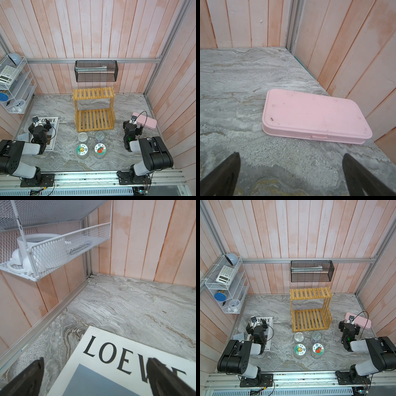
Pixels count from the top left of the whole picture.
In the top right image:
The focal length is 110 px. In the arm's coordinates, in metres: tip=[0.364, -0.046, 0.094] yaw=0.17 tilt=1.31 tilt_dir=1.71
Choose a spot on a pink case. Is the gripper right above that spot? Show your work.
Pink case: pixel (313, 115)
Where the gripper would land: (282, 184)
Offset right in the picture ≈ 0.050 m
Offset up in the picture ≈ 0.096 m
Picture right, in the arm's axes = (cos(yaw), sin(yaw)) = (cos(0.17), sin(0.17)) = (0.986, 0.169)
Picture up, in the arm's axes = (-sin(yaw), cos(yaw)) = (-0.169, 0.986)
Move = offset right × picture right + offset up × picture up = 0.050 × (0.986, 0.169) + 0.096 × (-0.169, 0.986) = (0.033, 0.103) m
Target = tip + move = (0.364, -0.046) + (0.033, 0.103) = (0.397, 0.057) m
Length of the move = √(0.033² + 0.103²) = 0.108 m
Lined up (within 0.02 m)? 0.108 ≥ 0.02, so no
